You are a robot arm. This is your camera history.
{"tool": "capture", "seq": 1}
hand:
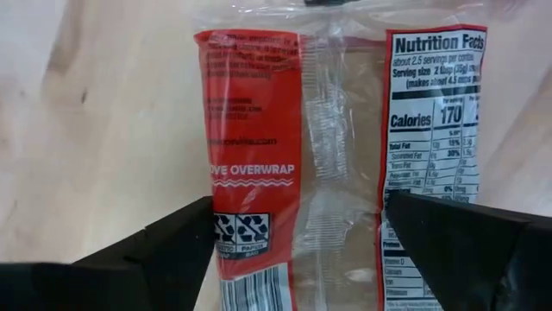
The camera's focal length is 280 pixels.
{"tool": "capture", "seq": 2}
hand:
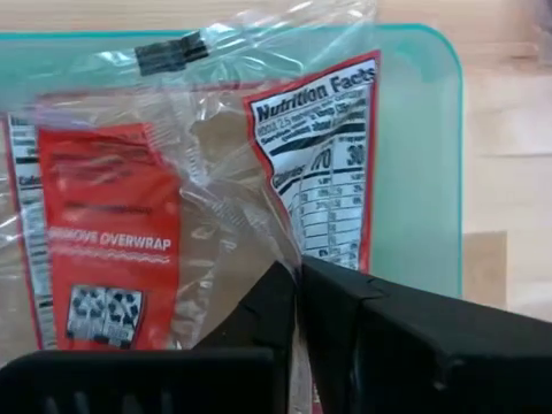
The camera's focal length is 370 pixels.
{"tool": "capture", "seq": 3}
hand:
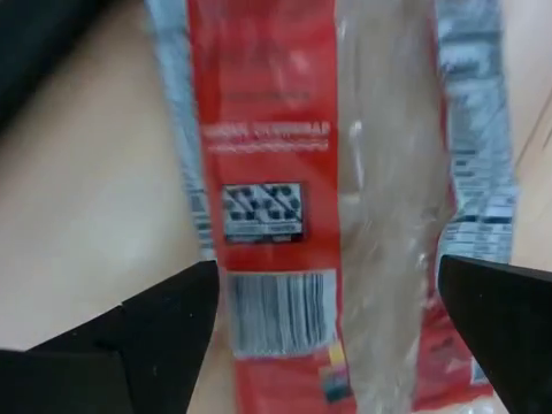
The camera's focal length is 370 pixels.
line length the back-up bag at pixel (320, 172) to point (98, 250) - 3 inches
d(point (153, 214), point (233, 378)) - 3 inches
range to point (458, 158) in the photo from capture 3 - 6 inches
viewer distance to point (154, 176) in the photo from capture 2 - 7 inches
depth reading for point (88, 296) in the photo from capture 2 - 7 inches
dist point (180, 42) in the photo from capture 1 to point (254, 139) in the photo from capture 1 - 2 inches
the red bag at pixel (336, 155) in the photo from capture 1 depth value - 4 inches
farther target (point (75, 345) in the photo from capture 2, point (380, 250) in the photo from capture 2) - point (380, 250) in the photo from capture 2
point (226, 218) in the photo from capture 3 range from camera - 5 inches
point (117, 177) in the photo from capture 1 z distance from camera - 5 inches
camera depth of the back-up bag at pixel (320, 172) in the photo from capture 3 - 5 inches
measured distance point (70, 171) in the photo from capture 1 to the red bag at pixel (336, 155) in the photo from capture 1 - 5 inches
